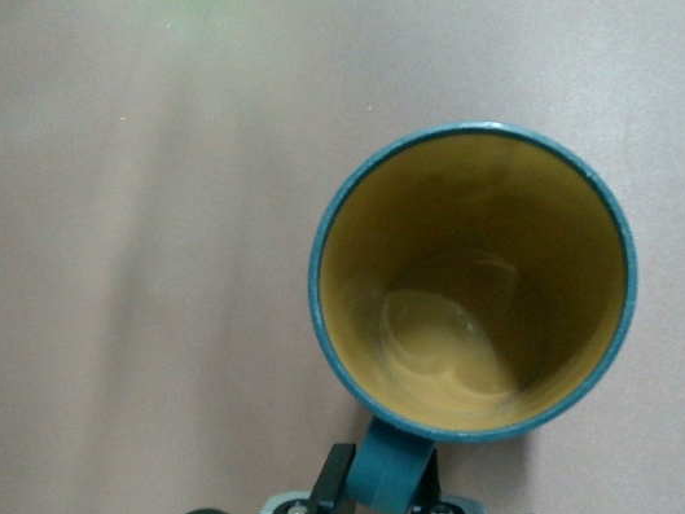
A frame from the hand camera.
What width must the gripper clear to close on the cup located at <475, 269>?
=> 7.9 centimeters
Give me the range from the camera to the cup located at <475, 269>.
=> 22.3 centimeters
